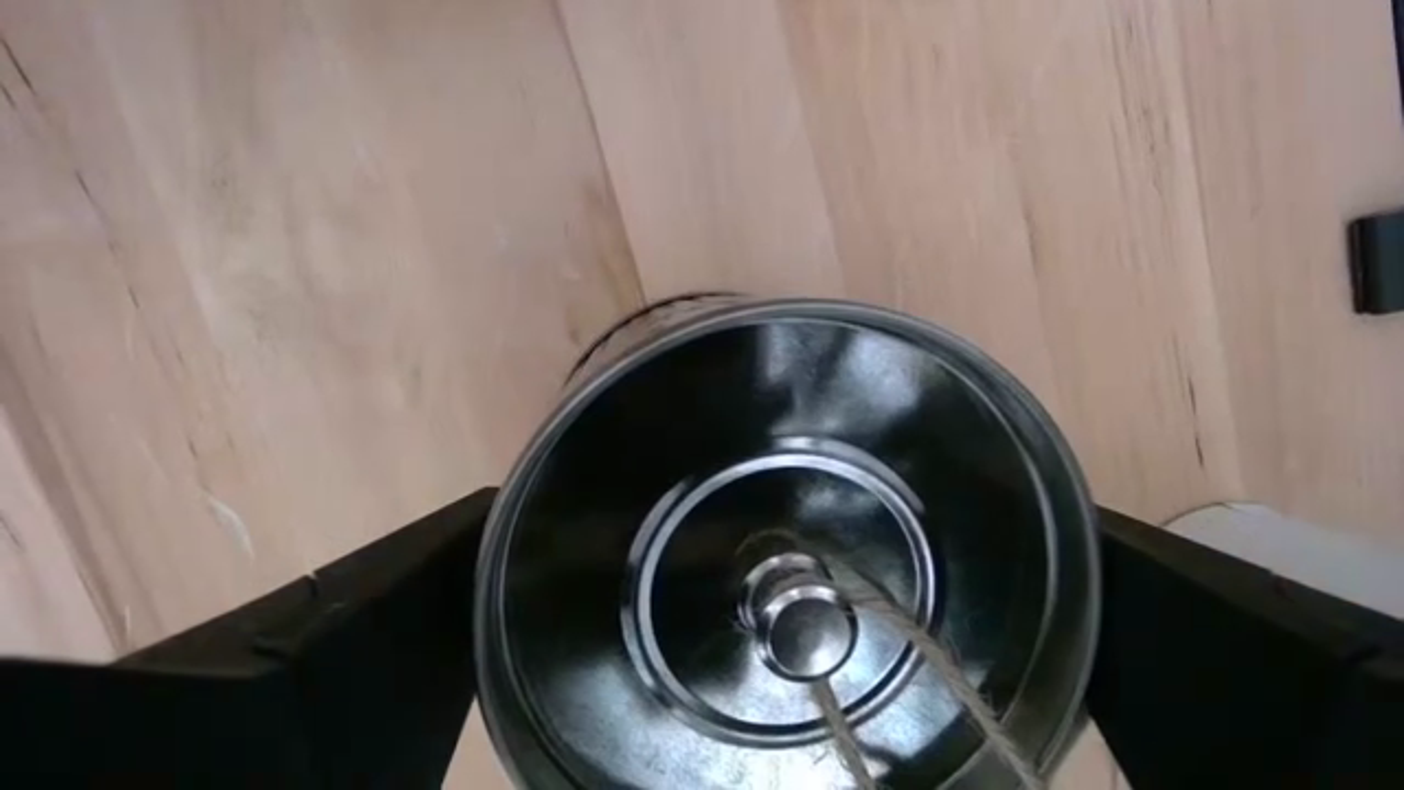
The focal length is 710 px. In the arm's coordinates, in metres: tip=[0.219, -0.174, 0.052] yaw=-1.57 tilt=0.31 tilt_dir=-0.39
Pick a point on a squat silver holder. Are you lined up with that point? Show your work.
Squat silver holder: pixel (790, 558)
Spot straight below the gripper: (773, 525)
Error right in the image ~ -0.004 m
Error up in the image ~ 0.003 m
Image right, in the arm's axes = (cos(yaw), sin(yaw)) = (cos(-1.57), sin(-1.57)) = (0.001, -1.000)
Image up, in the arm's axes = (-sin(yaw), cos(yaw)) = (1.000, 0.001)
Move = error right * image right + error up * image up = -0.004 * (0.001, -1.000) + 0.003 * (1.000, 0.001) = (0.003, 0.004) m
Goal = tip + move = (0.219, -0.174) + (0.003, 0.004) = (0.222, -0.170) m
Length of the move = sqrt(0.003**2 + 0.004**2) = 0.005 m
Lined up (within 0.02 m)? 0.005 < 0.02, so yes
